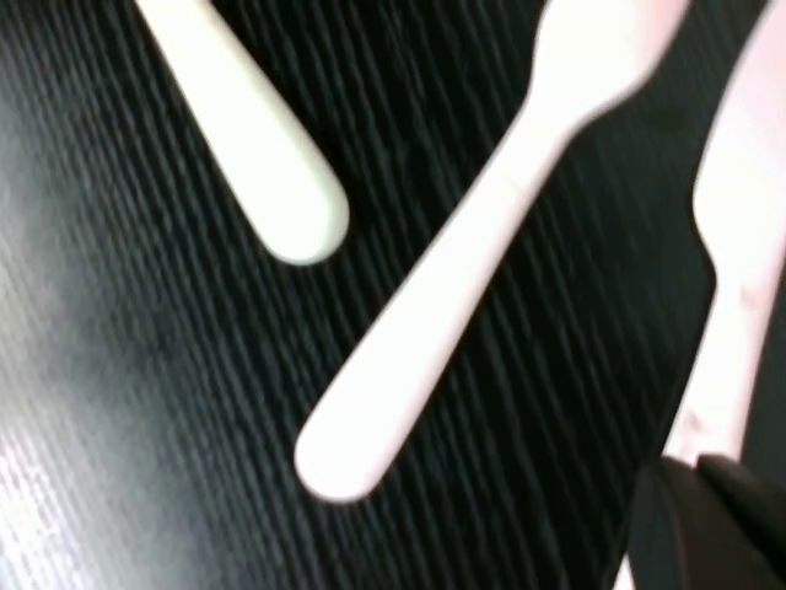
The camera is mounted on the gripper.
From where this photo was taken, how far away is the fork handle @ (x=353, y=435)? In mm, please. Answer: approx. 188 mm
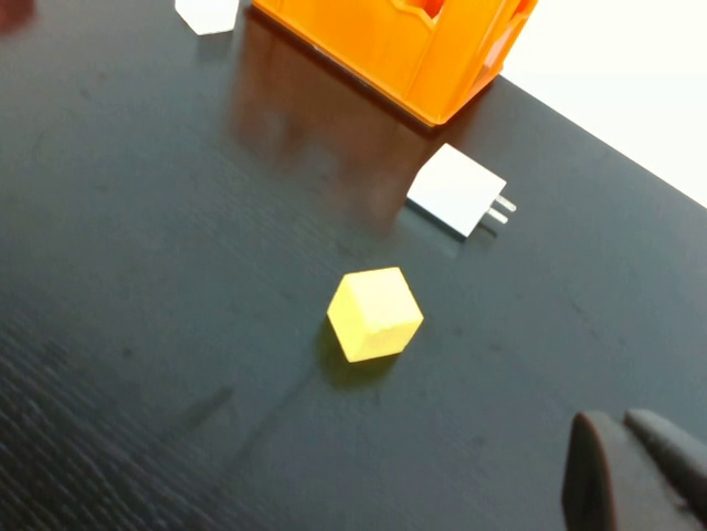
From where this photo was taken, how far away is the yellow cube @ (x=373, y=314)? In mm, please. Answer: approx. 355 mm
